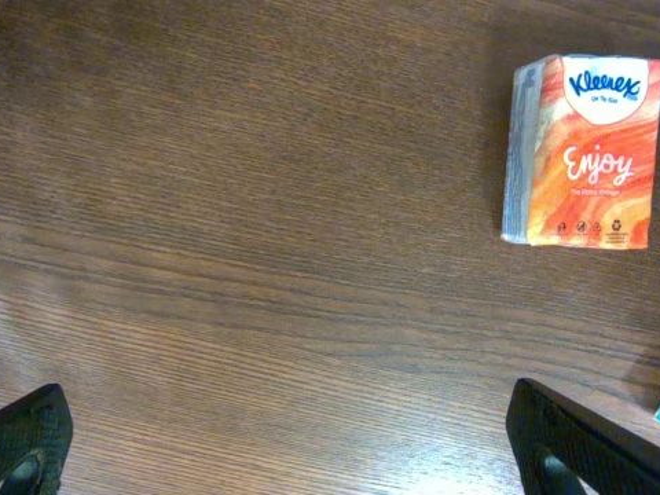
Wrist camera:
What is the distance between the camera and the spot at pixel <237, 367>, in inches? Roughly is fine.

It's about 8 in away.

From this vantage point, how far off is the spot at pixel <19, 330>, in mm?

The depth is 194 mm.

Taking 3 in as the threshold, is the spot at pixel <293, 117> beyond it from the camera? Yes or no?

Yes

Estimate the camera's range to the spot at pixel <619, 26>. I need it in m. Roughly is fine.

It's roughly 0.21 m from the lens.

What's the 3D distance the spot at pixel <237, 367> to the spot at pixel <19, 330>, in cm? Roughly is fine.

About 10 cm.

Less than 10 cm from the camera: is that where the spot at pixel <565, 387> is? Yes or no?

No

